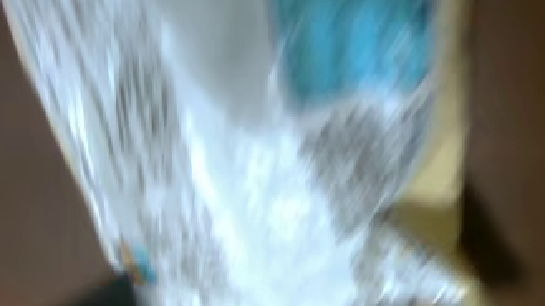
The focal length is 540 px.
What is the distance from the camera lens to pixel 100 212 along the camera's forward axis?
201 millimetres

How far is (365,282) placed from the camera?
0.185m

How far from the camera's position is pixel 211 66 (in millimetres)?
155

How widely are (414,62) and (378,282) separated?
0.079m

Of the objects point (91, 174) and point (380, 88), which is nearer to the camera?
point (380, 88)

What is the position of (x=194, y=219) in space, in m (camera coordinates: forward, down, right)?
(0.182, 0.021, -0.024)

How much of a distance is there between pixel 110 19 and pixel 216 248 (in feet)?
0.259

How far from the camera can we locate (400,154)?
0.533 feet

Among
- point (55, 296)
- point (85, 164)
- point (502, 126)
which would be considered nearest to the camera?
point (502, 126)

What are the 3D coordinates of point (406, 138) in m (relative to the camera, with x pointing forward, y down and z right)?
(0.160, -0.004, 0.041)

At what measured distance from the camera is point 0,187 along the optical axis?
0.674 feet

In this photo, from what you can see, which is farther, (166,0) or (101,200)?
(101,200)

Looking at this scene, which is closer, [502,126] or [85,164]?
[502,126]

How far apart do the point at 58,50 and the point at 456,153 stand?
4.97 inches

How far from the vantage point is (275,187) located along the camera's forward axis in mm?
170

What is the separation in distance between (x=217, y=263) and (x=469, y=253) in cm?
9.1

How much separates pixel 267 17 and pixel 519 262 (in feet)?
0.436

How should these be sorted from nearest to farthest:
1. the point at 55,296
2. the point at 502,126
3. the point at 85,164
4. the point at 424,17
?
the point at 424,17 < the point at 502,126 < the point at 85,164 < the point at 55,296

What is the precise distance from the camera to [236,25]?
5.83 inches

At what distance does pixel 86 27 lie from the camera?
0.160 m

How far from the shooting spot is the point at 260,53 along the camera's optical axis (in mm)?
151

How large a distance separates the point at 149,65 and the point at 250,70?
29mm

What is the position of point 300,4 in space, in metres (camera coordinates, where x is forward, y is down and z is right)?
(0.142, -0.040, 0.008)
